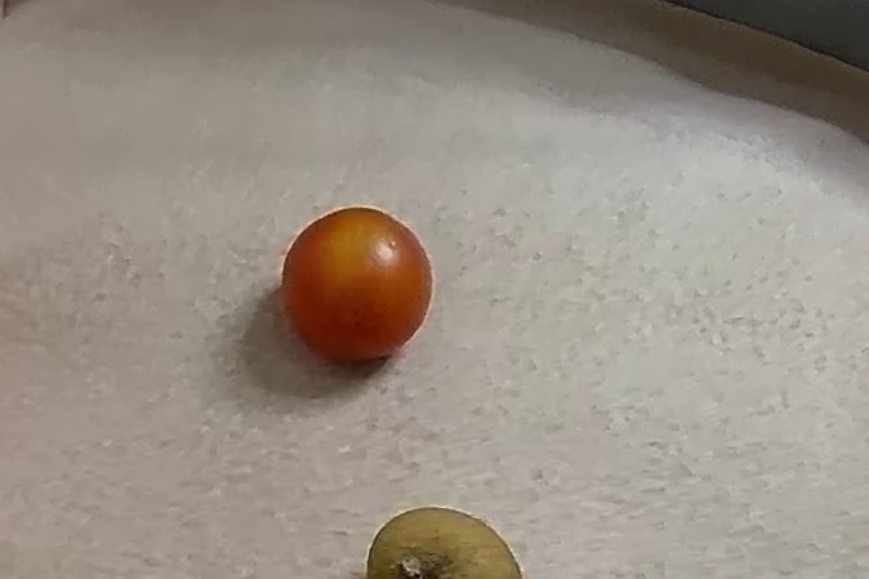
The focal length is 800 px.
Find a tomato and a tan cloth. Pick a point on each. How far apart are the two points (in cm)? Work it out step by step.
Tomato: at (359, 280), depth: about 15.0 cm
Tan cloth: at (79, 502), depth: about 13.0 cm
Gap in the image plane: about 6.5 cm
Depth gap = 15.0 - 13.0 = 2.0 cm
Distance = sqrt(gap in the image plane^2 + depth gap^2) = sqrt(6.5^2 + 2.0^2) = 6.8 cm
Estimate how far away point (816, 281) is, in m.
0.22
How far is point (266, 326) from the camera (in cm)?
16.3
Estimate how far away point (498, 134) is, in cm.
22.1
